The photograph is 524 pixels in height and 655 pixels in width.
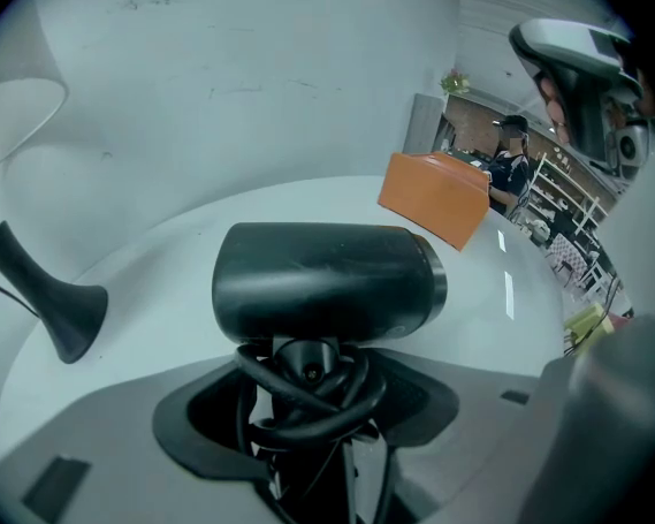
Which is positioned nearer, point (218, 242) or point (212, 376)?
point (212, 376)

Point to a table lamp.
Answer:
(65, 311)

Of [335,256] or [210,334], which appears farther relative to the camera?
[210,334]

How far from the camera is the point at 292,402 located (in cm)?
6.7

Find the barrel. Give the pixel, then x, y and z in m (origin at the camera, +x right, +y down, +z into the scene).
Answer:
(330,282), at (0.002, 0.010, 0.082)

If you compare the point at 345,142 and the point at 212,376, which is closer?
the point at 212,376

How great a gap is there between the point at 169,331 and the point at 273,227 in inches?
4.79

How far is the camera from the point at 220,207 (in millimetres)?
231

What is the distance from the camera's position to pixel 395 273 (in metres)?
0.09

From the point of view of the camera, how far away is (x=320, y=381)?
0.08 metres

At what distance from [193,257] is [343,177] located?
30.7 cm

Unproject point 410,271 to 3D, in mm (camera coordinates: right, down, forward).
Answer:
(44, 5, 89)

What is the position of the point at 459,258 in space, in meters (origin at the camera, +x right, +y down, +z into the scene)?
(0.174, -0.006, 0.202)

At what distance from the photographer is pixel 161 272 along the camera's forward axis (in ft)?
0.45

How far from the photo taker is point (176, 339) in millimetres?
99

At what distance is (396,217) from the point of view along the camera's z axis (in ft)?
0.82

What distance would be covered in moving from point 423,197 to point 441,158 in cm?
20.3

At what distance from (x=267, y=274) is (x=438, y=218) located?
0.23 metres

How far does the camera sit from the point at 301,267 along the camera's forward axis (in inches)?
3.22
